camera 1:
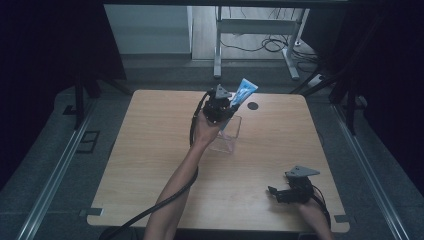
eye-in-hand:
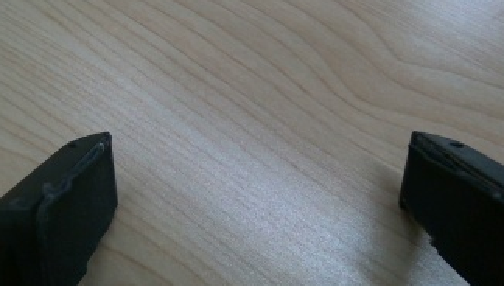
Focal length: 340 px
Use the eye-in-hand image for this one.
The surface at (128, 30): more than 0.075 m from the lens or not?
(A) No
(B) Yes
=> B
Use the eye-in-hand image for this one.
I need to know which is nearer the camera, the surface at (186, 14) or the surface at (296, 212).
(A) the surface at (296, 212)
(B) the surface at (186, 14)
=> A
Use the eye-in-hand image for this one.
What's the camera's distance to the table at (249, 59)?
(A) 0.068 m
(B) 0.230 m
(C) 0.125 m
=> C
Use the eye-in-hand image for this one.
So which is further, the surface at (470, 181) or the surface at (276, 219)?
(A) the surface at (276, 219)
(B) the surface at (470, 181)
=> A
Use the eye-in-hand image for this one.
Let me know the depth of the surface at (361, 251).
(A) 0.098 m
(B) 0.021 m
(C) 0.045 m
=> A
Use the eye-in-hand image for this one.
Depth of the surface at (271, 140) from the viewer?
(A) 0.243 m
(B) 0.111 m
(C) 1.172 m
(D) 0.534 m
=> B
